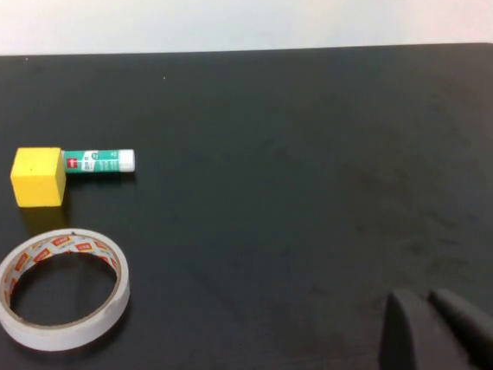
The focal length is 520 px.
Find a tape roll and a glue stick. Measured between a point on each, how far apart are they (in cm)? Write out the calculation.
Tape roll: at (76, 334), depth ~ 35.1 cm
Glue stick: at (82, 160), depth ~ 47.9 cm
Gap in the image plane ~ 12.4 cm
Depth gap = 47.9 - 35.1 = 12.8 cm
Straight-line distance = sqrt(gap in the image plane**2 + depth gap**2) = sqrt(12.4**2 + 12.8**2) = 17.8 cm
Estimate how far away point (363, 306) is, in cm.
39.3
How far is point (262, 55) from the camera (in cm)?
67.1
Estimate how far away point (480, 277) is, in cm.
41.6
